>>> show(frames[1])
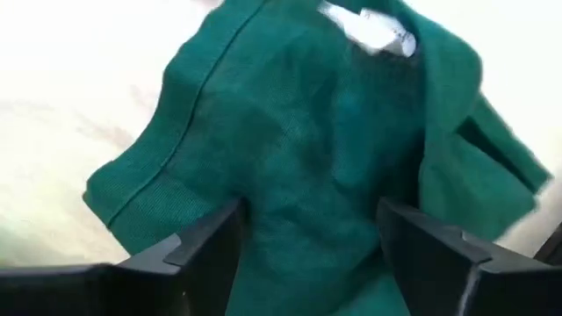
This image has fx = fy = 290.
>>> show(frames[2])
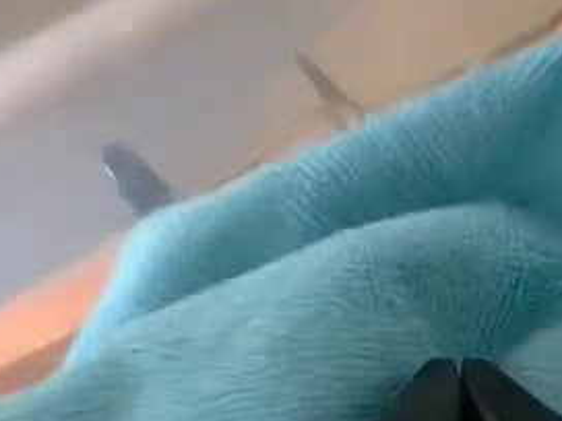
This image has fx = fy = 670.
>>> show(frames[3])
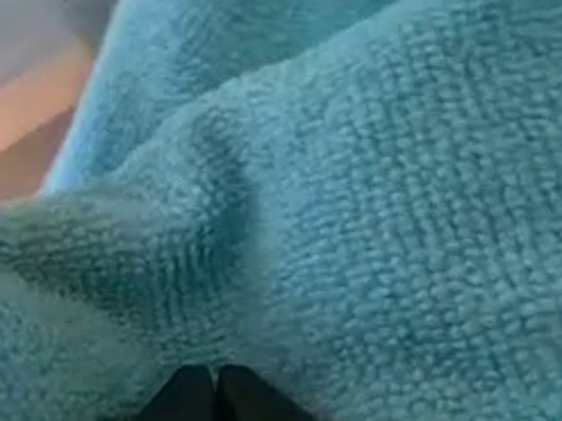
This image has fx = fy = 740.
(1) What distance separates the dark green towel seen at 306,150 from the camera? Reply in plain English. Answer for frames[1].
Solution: It's 11.3 cm away.
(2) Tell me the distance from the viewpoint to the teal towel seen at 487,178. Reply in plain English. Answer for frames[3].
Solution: About 10.5 cm from the camera.
